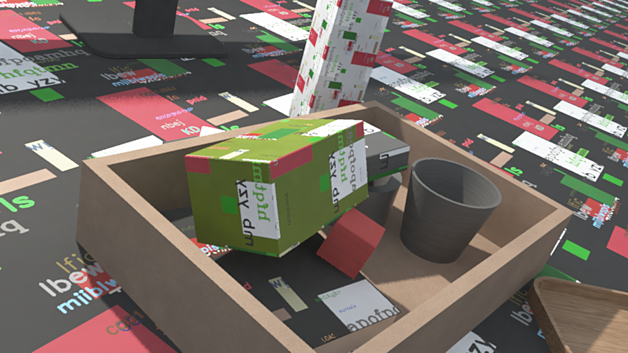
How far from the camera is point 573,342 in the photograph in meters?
0.54

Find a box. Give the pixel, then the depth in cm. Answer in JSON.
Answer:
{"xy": [277, 183], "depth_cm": 40.3}

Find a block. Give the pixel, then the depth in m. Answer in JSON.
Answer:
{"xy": [351, 242], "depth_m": 0.476}

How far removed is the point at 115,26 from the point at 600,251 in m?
0.73

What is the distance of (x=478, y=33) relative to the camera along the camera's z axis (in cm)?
159.1

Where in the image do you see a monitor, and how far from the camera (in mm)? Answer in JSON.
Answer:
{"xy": [144, 33], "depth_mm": 891}

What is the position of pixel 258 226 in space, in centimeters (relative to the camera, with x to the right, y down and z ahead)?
(-3.8, 3.5, 41.5)

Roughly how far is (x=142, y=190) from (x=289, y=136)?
0.13 metres

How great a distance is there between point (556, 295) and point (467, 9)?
1427 mm

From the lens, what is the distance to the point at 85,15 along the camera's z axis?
91.6cm

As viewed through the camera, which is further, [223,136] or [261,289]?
[223,136]

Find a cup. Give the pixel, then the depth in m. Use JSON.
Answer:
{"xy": [441, 217], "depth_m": 0.556}

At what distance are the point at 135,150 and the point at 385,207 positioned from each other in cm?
24.9

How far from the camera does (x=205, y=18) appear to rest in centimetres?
109.0

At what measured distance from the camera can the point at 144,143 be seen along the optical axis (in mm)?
651

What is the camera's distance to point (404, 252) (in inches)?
23.31

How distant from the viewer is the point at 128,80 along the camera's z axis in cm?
77.7

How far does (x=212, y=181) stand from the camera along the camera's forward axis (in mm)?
426

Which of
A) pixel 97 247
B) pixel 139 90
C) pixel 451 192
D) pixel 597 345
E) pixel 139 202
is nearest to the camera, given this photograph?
pixel 139 202

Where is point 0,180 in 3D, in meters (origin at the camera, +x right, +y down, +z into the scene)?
(-0.276, 0.003, 0.531)

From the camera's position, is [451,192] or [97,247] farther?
[451,192]
